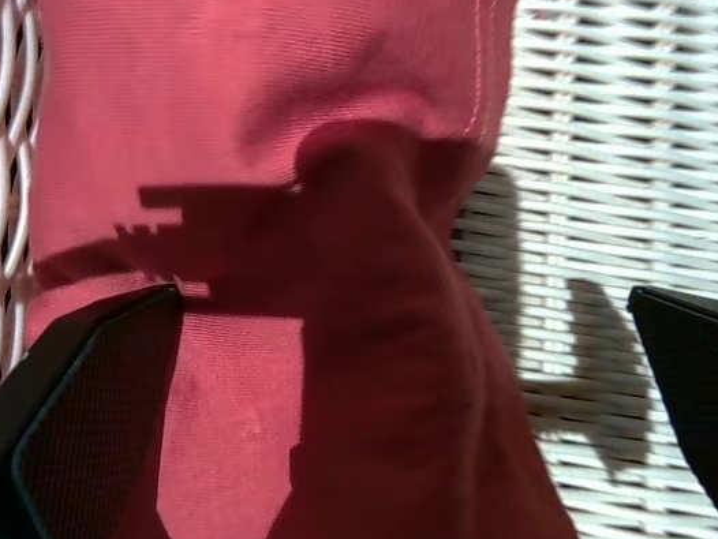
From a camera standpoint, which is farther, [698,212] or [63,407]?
[698,212]

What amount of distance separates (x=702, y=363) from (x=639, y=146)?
0.068 m

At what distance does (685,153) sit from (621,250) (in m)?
0.030

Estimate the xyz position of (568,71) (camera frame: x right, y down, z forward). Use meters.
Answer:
(0.053, -0.050, 0.135)

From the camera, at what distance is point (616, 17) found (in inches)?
5.32

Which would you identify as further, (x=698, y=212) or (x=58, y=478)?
(x=698, y=212)

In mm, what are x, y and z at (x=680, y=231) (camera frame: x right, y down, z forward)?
(81, -10, 136)

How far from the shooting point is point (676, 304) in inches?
3.76

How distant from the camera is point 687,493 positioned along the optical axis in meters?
0.133

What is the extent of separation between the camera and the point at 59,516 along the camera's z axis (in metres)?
0.067

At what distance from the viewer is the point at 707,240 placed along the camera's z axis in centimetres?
13.5

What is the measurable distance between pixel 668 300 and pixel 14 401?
0.343 feet

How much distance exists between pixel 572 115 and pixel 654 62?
25mm

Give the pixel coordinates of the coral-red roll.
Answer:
(322, 82)

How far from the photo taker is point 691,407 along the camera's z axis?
94 millimetres

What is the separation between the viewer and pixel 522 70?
13.7cm

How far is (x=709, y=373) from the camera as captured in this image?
8.8 centimetres
